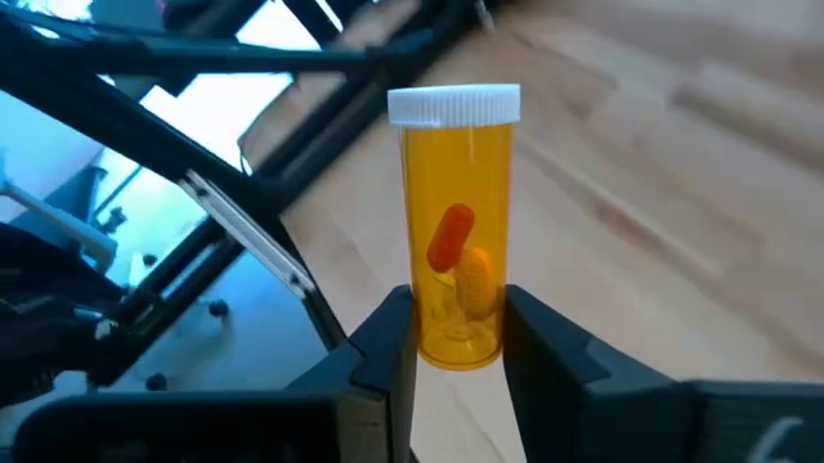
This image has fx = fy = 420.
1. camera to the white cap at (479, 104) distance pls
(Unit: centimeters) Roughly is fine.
About 8 centimeters from the camera.
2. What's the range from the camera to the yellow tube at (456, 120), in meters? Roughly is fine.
Roughly 0.08 meters from the viewpoint.
